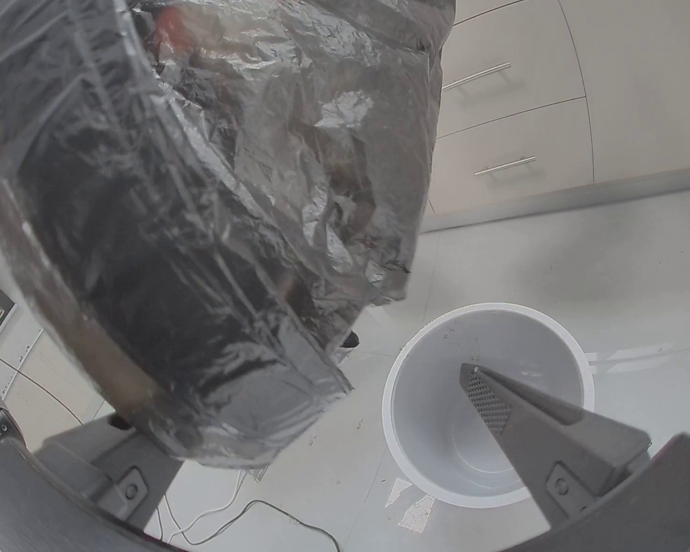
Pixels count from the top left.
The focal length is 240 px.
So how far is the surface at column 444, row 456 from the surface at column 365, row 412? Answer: 8.8 inches
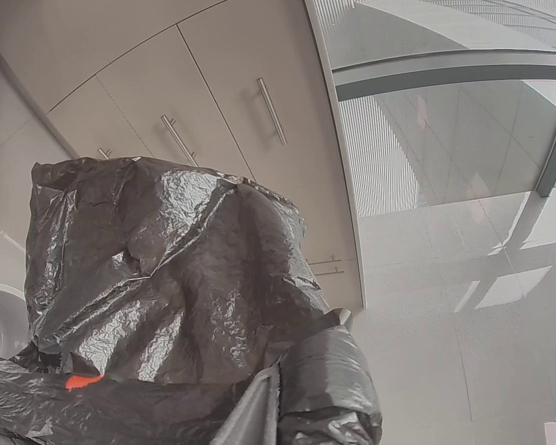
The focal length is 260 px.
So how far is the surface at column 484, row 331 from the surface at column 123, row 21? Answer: 60.7 inches
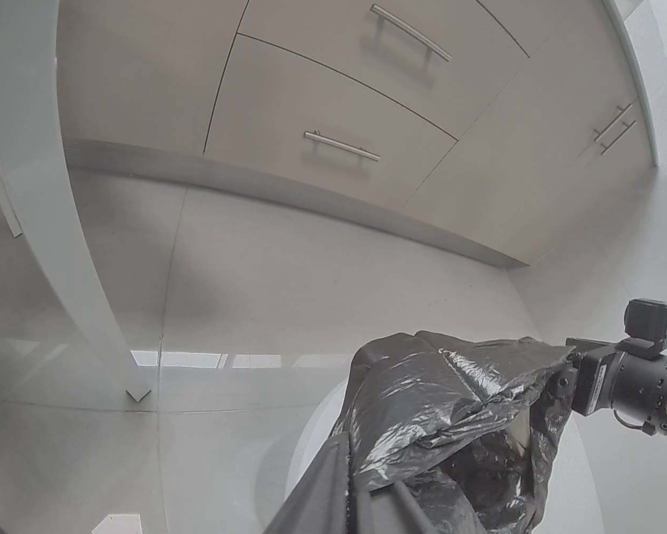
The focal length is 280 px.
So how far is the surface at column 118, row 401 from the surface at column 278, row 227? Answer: 17.7 inches
